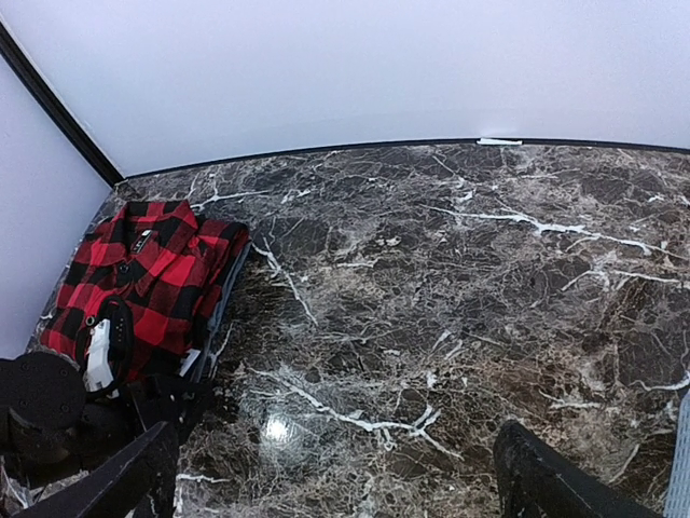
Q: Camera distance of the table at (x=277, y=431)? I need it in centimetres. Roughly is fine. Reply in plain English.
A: It's roughly 33 cm from the lens.
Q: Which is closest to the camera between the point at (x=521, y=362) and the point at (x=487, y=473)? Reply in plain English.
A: Looks like the point at (x=487, y=473).
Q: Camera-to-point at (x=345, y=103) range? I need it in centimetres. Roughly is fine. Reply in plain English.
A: 50 cm from the camera.
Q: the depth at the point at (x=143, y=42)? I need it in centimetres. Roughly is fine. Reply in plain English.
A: Depth: 46 cm.
